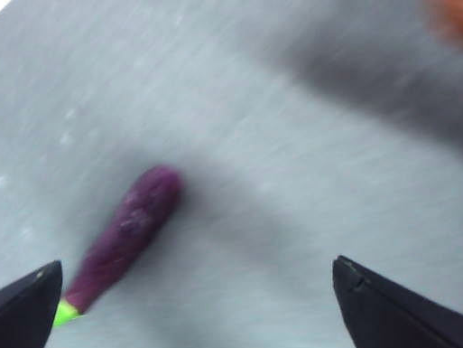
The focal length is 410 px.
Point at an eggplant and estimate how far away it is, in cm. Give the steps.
Location: (124, 237)
Edge pixels: (99, 235), (134, 261)
Apparent size = √((134 - 99)² + (261 - 235)²) = 44 px
Actual size ≈ 3.6 cm
Depth = focal length × actual size / apparent size = 410 × 3.6 / 44 = 33.5 cm
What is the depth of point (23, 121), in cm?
46.3
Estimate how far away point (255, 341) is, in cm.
32.2
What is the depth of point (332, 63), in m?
0.387
